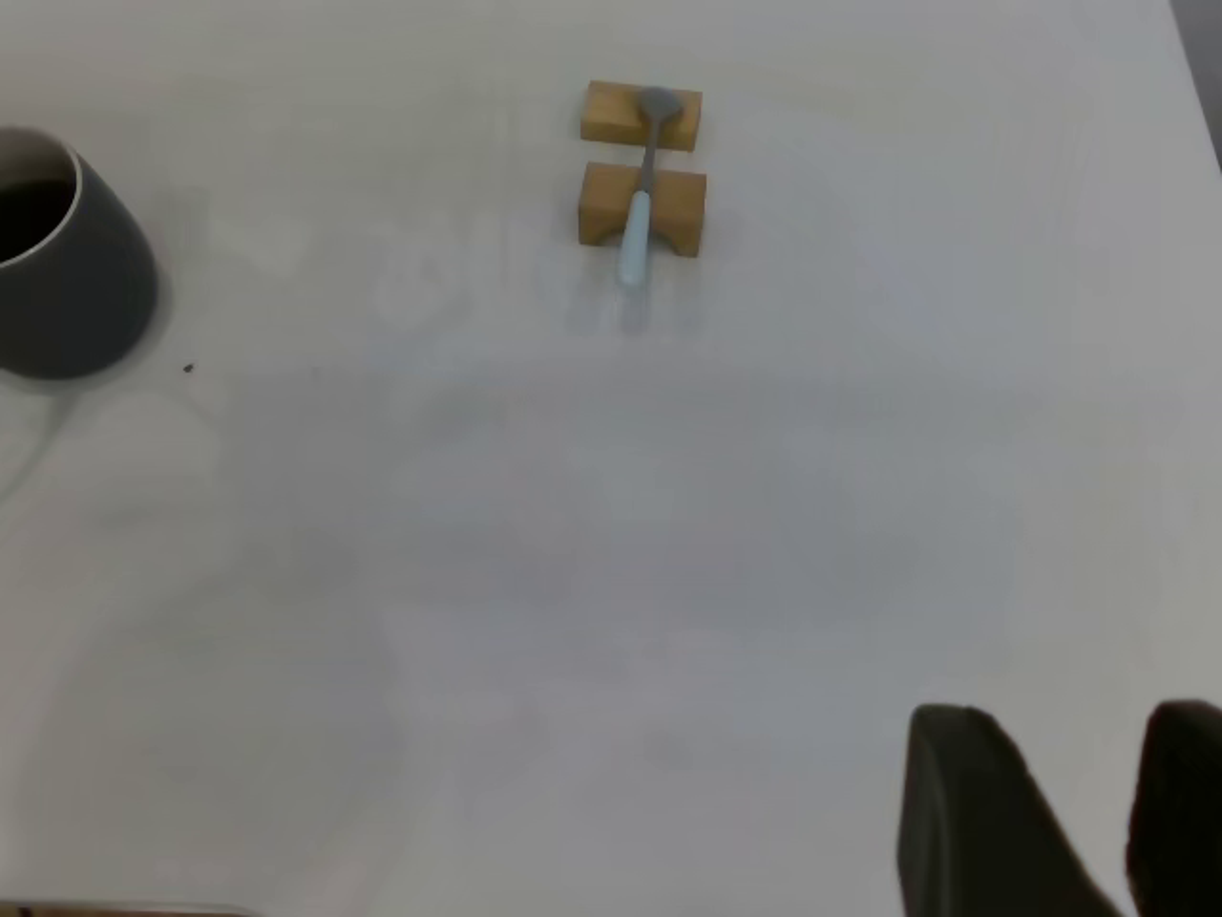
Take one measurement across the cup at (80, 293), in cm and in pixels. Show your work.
Real size ≈ 10.4 cm
Edges: (80, 157), (80, 377)
Size in the image = 377 - 157 = 220 px
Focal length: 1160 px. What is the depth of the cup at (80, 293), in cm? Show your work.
Depth = focal length × real size / size in the image = 1160 × 10.4 / 220 = 54.8 cm
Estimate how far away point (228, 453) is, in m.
0.531
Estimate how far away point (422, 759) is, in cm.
46.4
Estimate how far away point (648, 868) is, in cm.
44.5
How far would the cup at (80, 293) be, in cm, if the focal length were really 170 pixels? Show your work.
Depth = focal length × real size / size in the image = 170 × 10.4 / 220 = 8.0 cm
